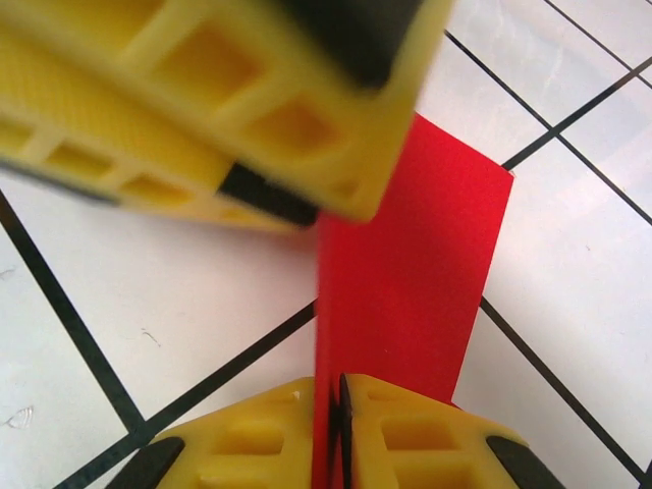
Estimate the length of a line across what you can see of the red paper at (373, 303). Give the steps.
True span ≈ 4.9 cm
Opposite edges: (319, 289), (469, 330)
Span in pixels = sqrt((469 - 319)^2 + (330 - 289)^2) = 156 px
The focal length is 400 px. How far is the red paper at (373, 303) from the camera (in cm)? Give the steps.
Depth = focal length * true span / span in pixels = 400 * 4.9 / 156 = 12.6 cm
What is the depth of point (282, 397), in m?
0.080
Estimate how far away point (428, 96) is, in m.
0.174
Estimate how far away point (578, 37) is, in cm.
23.4
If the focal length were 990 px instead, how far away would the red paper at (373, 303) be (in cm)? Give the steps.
Depth = focal length * true span / span in pixels = 990 * 4.9 / 156 = 31.1 cm
